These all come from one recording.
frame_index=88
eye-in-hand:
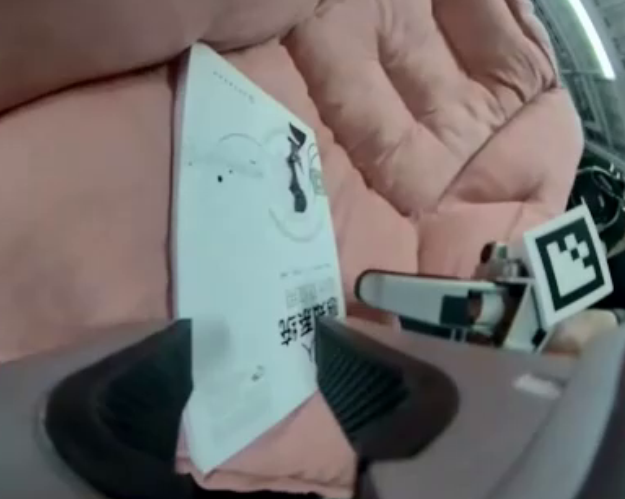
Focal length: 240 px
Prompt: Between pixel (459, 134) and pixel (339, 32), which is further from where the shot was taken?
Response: Pixel (459, 134)

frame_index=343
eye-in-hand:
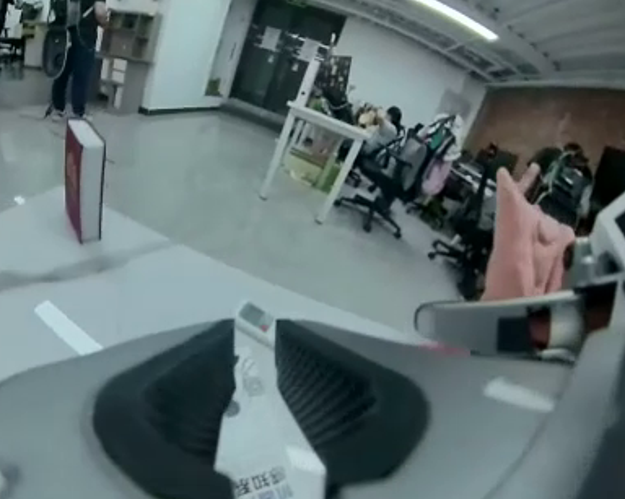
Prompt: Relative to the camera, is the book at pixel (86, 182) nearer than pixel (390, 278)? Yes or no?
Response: Yes

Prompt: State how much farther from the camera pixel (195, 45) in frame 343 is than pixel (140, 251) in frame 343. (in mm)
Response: 2013 mm

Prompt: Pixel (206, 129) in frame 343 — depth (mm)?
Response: 2721 mm

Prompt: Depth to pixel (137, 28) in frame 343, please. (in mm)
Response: 1613 mm

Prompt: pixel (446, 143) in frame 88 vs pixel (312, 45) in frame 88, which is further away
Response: Pixel (446, 143) in frame 88

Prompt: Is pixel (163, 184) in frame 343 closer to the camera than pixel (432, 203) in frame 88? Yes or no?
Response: No

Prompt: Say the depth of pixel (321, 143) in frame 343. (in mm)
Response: 2439 mm

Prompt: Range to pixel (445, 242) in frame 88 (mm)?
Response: 371 mm

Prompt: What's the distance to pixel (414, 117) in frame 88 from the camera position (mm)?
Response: 380 mm

